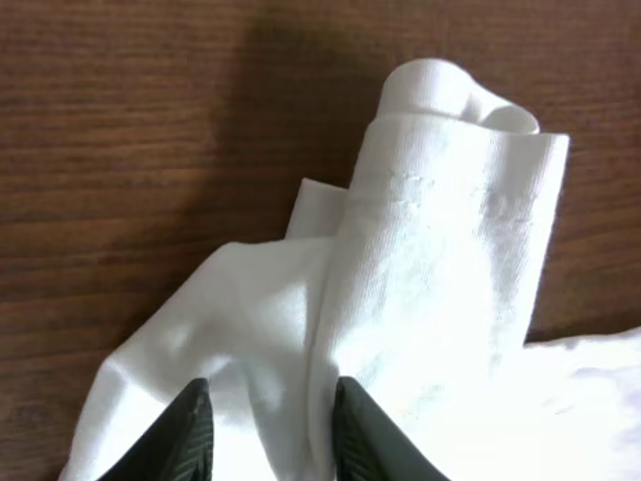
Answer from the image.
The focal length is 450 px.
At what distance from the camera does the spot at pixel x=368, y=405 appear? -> The depth is 8.0 cm.
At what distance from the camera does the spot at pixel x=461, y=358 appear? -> The depth is 11.6 cm.
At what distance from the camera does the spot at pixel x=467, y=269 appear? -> The depth is 11.2 cm.
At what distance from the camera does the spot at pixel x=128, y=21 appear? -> The depth is 11.0 cm.
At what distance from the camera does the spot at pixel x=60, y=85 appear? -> The depth is 10.4 cm.
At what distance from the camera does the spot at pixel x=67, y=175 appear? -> The depth is 10.5 cm.
